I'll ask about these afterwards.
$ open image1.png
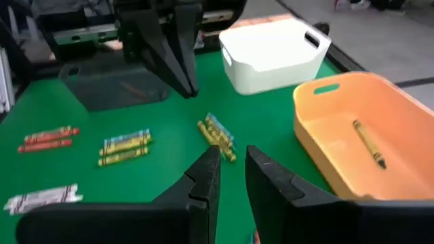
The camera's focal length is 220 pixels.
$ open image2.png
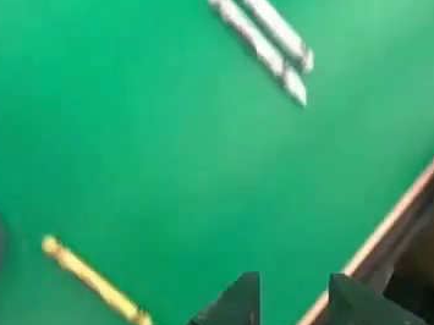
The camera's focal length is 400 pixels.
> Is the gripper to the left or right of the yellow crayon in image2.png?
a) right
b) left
a
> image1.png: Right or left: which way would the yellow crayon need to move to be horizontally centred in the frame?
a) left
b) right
b
